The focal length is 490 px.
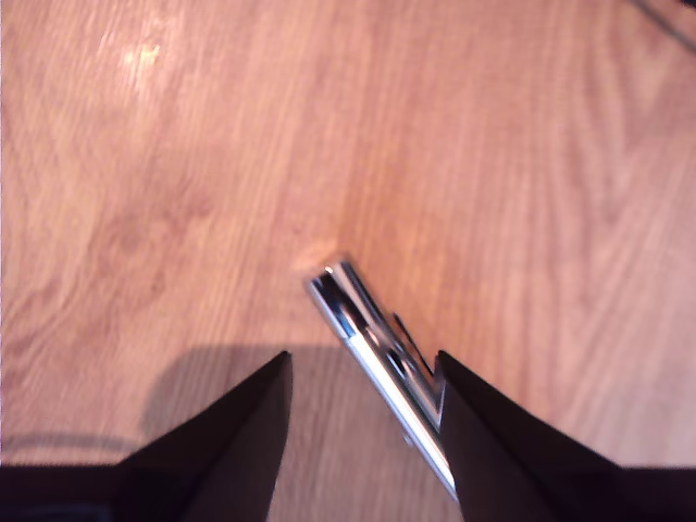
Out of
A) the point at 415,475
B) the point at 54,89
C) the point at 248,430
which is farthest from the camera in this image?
the point at 415,475

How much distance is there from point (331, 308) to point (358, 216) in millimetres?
31

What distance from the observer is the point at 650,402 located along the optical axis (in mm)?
191

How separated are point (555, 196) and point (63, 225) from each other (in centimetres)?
15.6

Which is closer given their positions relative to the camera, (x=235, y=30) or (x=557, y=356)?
(x=235, y=30)

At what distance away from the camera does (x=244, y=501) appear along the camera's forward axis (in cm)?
9.3

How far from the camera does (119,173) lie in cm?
14.0

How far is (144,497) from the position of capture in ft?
0.19

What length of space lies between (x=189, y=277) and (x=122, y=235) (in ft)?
0.07

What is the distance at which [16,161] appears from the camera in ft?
0.44

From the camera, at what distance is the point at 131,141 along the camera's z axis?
140mm

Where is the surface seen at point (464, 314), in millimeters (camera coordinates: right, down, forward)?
(38, 18, 169)

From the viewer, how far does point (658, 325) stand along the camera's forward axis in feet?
0.62

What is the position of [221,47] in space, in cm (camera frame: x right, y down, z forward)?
(-3.9, -6.2, 14.4)

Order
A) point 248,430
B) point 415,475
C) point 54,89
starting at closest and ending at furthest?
1. point 248,430
2. point 54,89
3. point 415,475

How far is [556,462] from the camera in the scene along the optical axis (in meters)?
0.08

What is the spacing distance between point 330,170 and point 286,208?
0.02 m

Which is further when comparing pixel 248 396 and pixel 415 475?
pixel 415 475

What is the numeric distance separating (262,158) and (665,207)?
0.15 meters

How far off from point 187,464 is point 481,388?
61 mm

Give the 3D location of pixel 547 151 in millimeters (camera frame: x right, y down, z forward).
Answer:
(67, -38, 172)

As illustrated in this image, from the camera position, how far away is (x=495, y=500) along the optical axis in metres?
0.09
